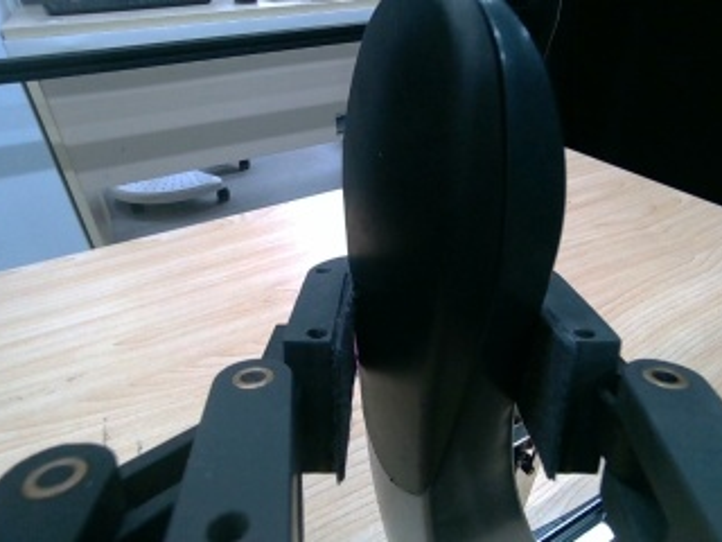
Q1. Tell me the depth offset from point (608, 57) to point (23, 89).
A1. -22.7 centimeters

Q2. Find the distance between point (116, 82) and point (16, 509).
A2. 148.5 centimeters

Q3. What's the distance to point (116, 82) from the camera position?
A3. 130.3 centimeters

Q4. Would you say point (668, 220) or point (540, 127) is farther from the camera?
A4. point (668, 220)

